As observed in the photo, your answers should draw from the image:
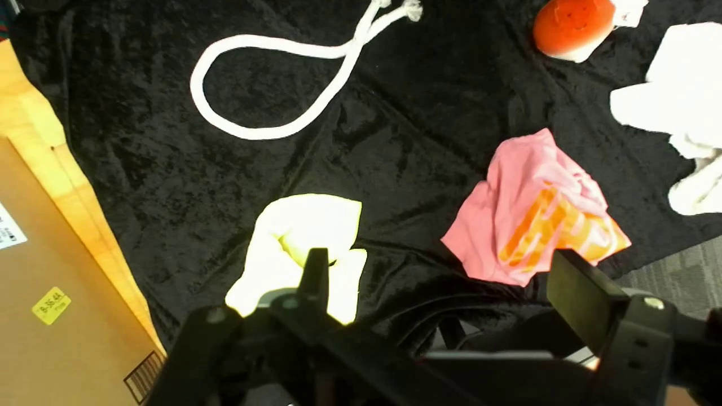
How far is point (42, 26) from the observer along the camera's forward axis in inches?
20.39

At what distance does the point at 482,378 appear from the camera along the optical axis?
0.09 metres

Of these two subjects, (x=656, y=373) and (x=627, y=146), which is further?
(x=627, y=146)

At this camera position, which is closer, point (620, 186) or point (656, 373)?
point (656, 373)

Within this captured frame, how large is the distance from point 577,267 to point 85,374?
517 mm

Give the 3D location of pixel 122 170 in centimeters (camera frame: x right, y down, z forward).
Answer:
(-31.7, -4.6, 54.5)

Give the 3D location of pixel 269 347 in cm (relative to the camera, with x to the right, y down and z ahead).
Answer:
(-2.5, 3.8, 11.2)

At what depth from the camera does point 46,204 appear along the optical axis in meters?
0.54

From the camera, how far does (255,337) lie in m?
0.11

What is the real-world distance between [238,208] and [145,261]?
0.474 feet

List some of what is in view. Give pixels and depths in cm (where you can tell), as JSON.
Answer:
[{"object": "shirt", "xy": [530, 209], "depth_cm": 46.8}, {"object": "yellow cloth", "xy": [316, 222], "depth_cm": 53.4}, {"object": "ball", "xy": [572, 28], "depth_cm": 45.7}, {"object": "rope", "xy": [259, 133]}]

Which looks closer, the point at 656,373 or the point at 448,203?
the point at 656,373

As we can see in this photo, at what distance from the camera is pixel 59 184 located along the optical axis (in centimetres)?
55.2

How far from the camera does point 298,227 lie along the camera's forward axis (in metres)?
0.53

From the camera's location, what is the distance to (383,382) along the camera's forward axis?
7.9cm

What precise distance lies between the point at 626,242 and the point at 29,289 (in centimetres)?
66.8

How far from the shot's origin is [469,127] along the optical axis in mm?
534
